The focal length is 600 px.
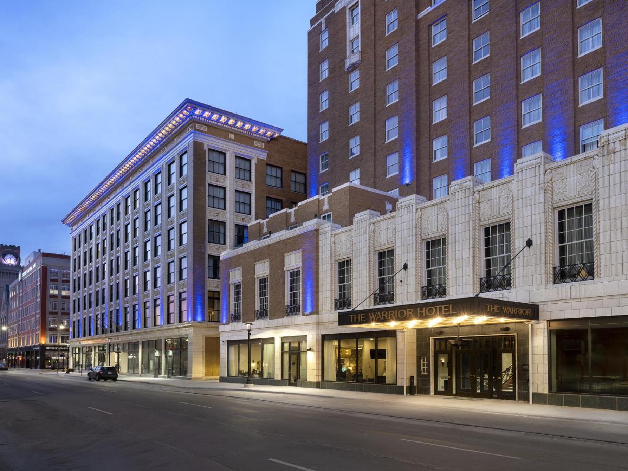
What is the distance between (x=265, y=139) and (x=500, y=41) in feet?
105

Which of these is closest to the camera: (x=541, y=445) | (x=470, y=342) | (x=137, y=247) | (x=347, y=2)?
(x=541, y=445)

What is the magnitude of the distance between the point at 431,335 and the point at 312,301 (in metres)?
10.5

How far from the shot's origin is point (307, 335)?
41.0m

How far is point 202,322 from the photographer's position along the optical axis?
5885 cm

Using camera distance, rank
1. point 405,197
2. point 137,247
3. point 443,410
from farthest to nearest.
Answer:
point 137,247
point 405,197
point 443,410

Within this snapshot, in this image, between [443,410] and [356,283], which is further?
[356,283]

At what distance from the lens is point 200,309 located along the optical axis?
59.4 m

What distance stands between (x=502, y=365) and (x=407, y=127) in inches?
889

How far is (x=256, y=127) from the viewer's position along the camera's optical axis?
64931 mm

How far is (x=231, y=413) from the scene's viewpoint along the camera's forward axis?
23.4 meters

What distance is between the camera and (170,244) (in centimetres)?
6365

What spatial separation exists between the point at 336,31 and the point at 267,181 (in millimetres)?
18392

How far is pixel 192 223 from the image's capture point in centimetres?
5972

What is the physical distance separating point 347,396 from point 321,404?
4149 millimetres

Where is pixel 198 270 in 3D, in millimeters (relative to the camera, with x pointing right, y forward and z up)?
(-11559, 60017, -3493)

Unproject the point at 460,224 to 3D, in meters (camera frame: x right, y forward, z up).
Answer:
(7.56, 31.30, 0.59)

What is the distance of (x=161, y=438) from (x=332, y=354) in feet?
76.3

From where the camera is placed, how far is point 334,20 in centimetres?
5622

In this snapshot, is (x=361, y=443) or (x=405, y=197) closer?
(x=361, y=443)

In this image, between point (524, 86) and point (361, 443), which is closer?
point (361, 443)

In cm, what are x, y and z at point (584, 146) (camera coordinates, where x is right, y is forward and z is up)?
(1564, 3530, 513)

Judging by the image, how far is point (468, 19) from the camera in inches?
1695
